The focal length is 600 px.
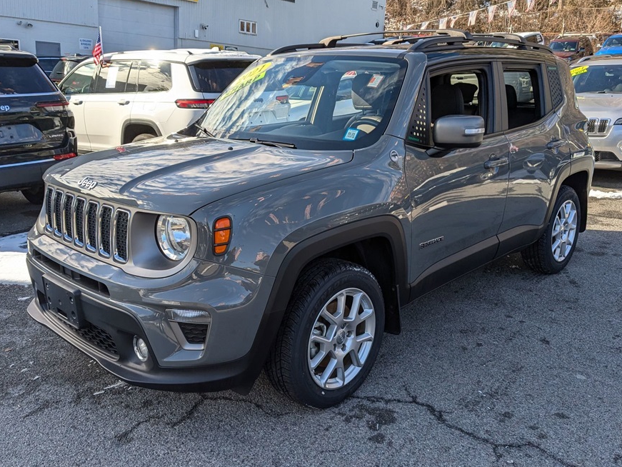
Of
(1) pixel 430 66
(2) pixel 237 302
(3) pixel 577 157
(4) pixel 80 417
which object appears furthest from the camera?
(3) pixel 577 157

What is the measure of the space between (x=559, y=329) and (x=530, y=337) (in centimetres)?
27

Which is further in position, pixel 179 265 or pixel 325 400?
pixel 325 400

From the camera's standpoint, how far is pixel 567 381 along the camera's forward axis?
3413mm

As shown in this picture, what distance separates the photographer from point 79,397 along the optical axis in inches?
125

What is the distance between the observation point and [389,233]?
10.2 ft

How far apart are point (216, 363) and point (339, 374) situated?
77cm

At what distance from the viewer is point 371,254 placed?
329 cm

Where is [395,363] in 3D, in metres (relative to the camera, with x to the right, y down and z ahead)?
(0.51, 0.78, 3.59)

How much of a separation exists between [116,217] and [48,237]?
2.33ft

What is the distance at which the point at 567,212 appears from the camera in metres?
5.03

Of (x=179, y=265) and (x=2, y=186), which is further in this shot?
(x=2, y=186)

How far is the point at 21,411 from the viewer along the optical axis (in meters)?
3.03

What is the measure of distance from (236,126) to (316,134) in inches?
25.8

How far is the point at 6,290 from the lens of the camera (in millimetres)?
4551

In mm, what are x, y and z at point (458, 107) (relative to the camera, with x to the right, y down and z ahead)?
(993, -851, 4004)

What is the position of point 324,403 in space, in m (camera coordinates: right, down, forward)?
(0.07, 0.85, 3.01)

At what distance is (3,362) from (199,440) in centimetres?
148

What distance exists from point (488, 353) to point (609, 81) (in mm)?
7798

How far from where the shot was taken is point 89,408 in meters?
3.06

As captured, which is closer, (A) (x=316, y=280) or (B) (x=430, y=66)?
(A) (x=316, y=280)

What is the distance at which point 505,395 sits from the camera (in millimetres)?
3254

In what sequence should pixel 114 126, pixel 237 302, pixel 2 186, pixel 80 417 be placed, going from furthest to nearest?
pixel 114 126 → pixel 2 186 → pixel 80 417 → pixel 237 302
